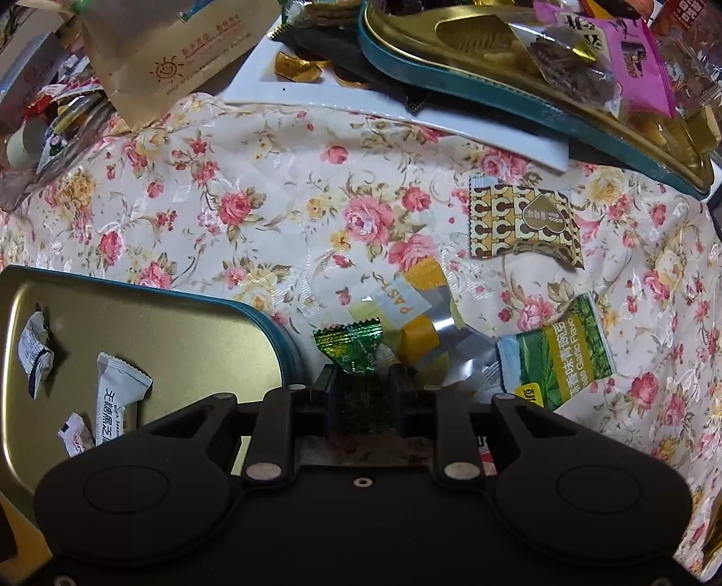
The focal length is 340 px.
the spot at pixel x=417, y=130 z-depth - 6.6 inches
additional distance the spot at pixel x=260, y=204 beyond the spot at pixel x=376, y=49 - 1.8 inches
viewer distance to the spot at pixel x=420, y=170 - 7.4 inches
